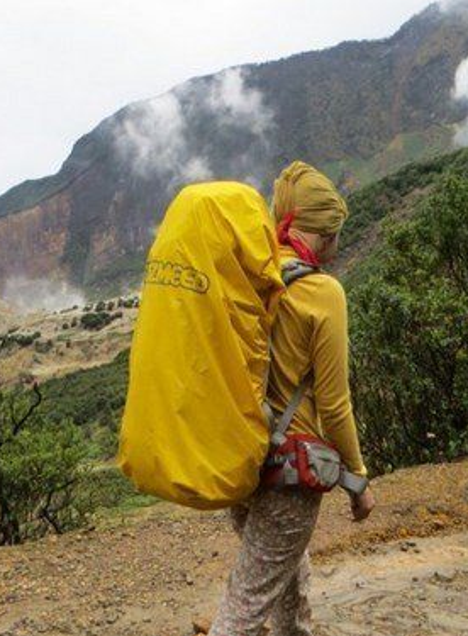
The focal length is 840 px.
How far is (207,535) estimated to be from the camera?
8.32m

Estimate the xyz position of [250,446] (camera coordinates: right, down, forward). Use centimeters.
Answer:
(6, 46, 299)

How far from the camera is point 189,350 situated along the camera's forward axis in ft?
9.57

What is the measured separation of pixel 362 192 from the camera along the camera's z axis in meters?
78.2

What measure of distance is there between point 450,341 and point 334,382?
24.8 ft

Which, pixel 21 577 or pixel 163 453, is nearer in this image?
pixel 163 453

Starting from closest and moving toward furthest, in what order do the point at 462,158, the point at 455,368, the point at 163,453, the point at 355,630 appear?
1. the point at 163,453
2. the point at 355,630
3. the point at 455,368
4. the point at 462,158

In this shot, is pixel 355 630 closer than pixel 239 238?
No

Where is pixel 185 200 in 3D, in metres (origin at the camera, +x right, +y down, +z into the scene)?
(-0.18, -0.42, 3.06)

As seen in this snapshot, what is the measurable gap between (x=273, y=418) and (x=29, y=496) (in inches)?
295

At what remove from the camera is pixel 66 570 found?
7272 mm

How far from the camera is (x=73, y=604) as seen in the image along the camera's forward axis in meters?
6.30

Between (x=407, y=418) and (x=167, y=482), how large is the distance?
29.6ft

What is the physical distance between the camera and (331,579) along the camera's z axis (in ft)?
21.4

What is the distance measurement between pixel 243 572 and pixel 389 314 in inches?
313

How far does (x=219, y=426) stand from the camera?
2946mm

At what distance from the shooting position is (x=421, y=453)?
11117 millimetres

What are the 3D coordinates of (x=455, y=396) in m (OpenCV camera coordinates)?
(2.86, 1.02, 10.99)

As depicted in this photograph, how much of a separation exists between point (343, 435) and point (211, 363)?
2.30 ft

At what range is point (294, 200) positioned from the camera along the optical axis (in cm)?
338

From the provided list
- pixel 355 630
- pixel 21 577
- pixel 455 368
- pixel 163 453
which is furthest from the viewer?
pixel 455 368

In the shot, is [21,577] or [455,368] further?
[455,368]

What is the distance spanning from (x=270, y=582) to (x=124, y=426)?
2.91 feet
